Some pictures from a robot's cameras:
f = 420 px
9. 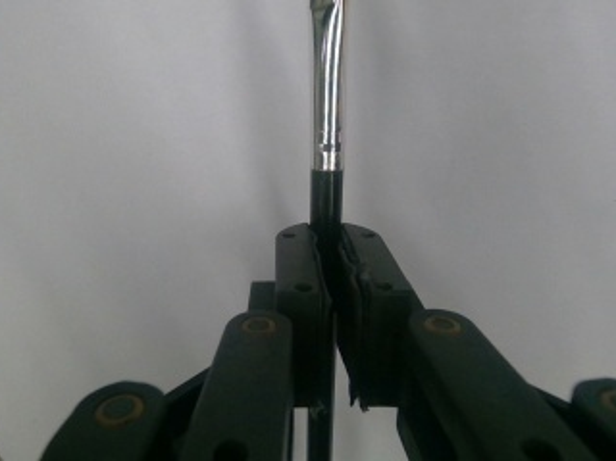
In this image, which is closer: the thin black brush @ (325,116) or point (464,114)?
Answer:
the thin black brush @ (325,116)
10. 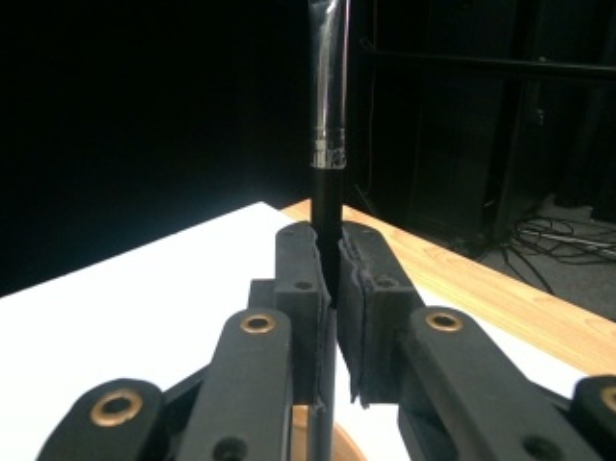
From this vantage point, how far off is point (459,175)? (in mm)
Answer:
approximately 1497 mm
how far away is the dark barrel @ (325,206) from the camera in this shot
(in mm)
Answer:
approximately 89 mm
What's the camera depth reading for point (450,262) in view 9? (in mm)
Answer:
approximately 139 mm
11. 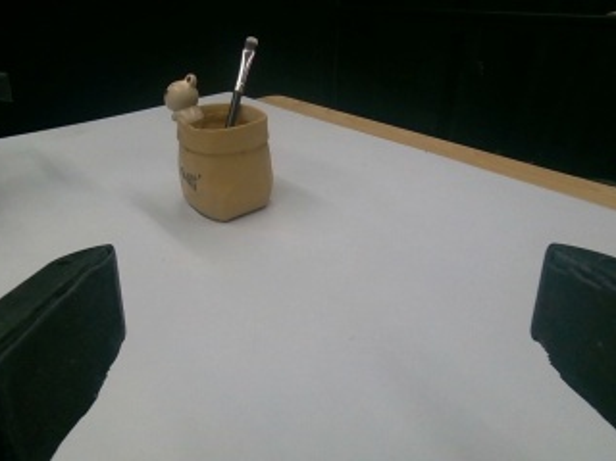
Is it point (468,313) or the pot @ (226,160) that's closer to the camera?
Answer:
point (468,313)
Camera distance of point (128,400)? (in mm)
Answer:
approximately 197 mm
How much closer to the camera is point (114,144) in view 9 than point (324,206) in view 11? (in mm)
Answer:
237 mm
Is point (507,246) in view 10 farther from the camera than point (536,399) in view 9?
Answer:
yes
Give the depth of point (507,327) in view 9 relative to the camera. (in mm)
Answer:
approximately 143 mm
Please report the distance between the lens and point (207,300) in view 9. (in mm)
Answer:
approximately 139 mm
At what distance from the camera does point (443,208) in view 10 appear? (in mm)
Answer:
approximately 1596 mm
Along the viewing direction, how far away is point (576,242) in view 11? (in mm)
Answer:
approximately 318 mm
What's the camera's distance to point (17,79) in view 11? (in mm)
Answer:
approximately 633 mm
